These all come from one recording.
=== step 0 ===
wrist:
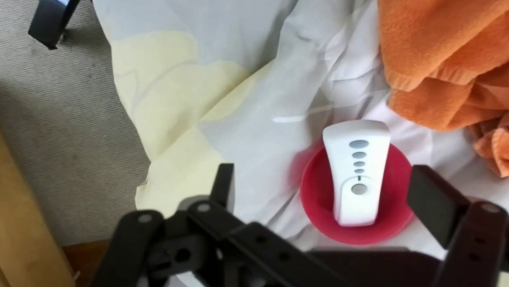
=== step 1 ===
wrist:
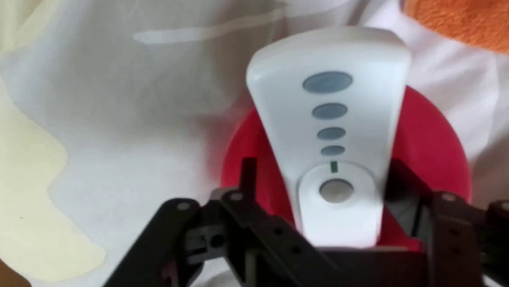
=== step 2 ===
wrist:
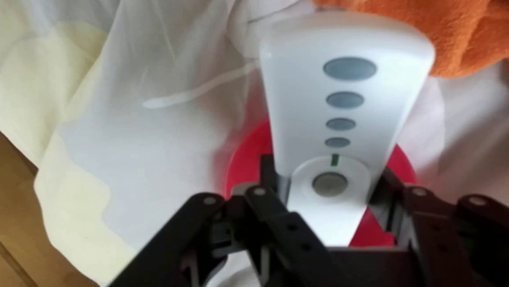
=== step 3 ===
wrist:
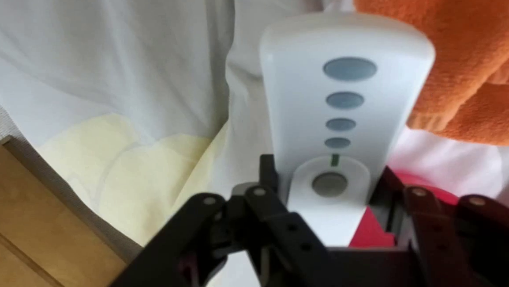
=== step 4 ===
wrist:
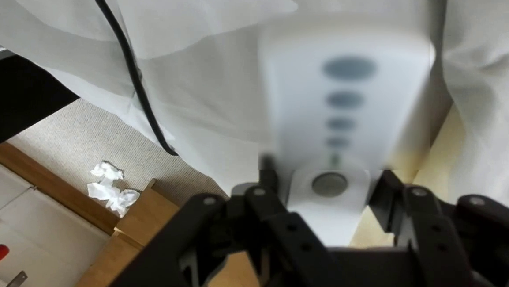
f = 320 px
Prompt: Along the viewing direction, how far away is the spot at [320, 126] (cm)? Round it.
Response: 12cm, roughly.

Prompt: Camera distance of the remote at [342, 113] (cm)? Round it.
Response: Somewhere near 12cm.

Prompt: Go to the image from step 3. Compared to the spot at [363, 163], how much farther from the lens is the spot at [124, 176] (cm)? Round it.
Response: by 14cm

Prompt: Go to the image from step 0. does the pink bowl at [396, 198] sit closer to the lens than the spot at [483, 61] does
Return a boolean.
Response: false

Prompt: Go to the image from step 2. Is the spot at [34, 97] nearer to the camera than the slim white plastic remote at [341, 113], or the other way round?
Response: The slim white plastic remote at [341, 113] is in front.

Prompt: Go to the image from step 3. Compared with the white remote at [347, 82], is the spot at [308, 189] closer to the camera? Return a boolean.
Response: false

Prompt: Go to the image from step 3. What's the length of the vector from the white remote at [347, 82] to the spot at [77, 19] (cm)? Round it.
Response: Approximately 19cm.

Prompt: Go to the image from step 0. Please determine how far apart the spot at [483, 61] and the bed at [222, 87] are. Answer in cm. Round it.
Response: Around 24cm.

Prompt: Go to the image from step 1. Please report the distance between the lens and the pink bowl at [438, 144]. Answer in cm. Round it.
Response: The pink bowl at [438, 144] sits about 15cm away.

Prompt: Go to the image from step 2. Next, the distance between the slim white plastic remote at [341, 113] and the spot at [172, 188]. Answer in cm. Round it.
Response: About 15cm apart.

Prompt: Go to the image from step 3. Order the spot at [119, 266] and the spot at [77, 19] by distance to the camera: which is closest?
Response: It looks like the spot at [77, 19] is nearer.

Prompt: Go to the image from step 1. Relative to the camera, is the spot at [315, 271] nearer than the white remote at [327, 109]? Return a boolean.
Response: true

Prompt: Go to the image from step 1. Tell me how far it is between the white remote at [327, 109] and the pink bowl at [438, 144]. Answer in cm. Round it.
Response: Approximately 7cm.

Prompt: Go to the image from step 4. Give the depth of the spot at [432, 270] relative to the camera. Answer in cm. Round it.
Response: 8cm or so.

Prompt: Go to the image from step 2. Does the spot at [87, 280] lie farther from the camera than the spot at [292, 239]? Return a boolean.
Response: true

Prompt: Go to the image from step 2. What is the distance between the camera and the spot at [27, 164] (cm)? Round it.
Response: Somewhere near 107cm.

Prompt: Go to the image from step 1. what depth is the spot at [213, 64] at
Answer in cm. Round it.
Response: Close to 15cm.

